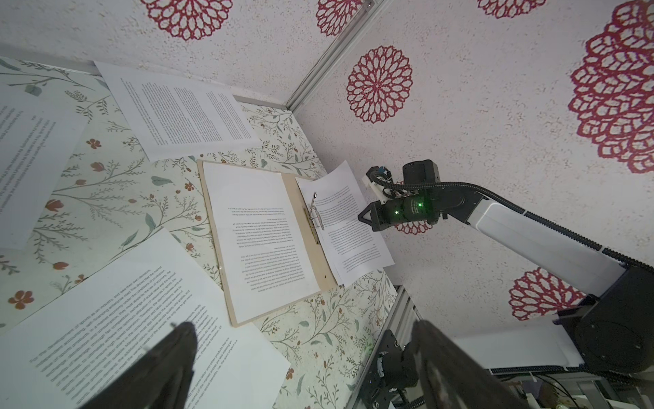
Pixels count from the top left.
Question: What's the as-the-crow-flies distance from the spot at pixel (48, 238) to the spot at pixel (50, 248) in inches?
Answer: 0.5 inches

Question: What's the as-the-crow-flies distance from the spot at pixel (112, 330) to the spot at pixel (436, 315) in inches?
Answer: 32.9 inches

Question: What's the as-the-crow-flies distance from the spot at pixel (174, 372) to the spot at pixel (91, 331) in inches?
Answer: 11.1 inches

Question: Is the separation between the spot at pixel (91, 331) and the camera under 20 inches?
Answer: yes

